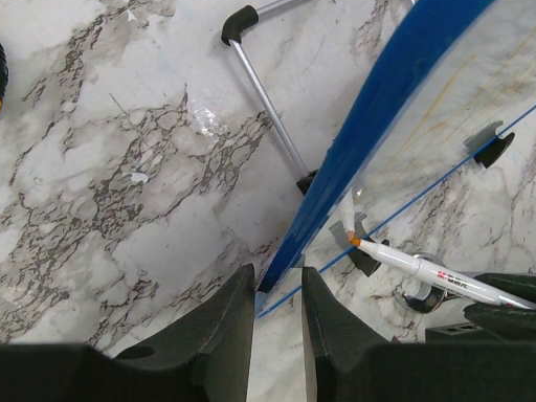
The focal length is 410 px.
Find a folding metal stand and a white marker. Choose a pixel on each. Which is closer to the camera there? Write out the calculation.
Folding metal stand: at (247, 17), depth ≈ 23.8 cm
White marker: at (426, 271), depth ≈ 19.0 cm
Depths: 19.0 < 23.8
Closer: white marker
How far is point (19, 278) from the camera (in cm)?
18.9
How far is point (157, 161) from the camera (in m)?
0.22
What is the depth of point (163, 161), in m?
0.22
